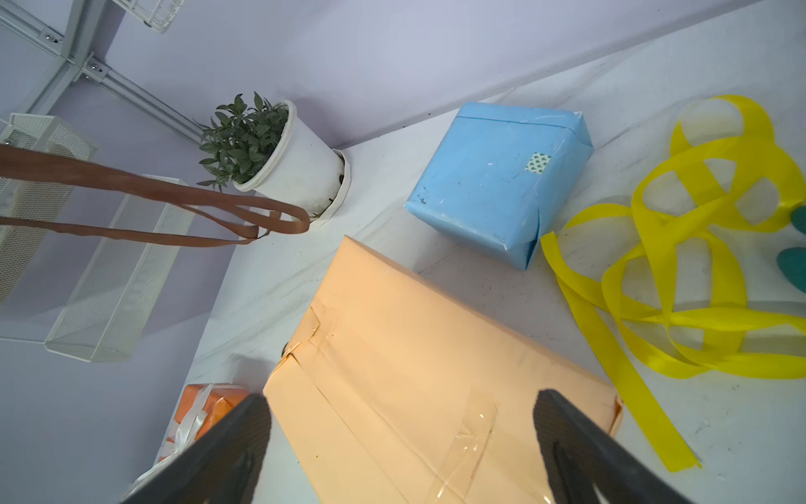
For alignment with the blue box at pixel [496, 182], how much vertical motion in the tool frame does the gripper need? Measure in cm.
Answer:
up: 1.8
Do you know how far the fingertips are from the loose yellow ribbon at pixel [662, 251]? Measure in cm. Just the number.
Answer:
25.1
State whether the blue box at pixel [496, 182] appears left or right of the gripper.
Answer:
right
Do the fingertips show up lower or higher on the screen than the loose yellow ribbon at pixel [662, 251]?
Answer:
lower
